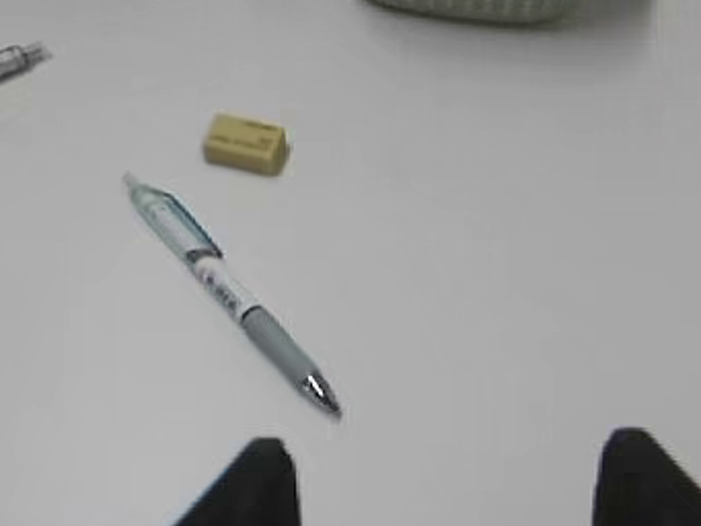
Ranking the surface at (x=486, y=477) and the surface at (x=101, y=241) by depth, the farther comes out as the surface at (x=101, y=241).
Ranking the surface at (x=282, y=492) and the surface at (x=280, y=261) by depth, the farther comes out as the surface at (x=280, y=261).
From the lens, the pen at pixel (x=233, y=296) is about 0.401 meters away.
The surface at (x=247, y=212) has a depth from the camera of 0.439 meters.
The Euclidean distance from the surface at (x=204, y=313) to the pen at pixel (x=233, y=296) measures 0.015 meters.
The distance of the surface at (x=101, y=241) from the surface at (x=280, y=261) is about 0.074 meters.
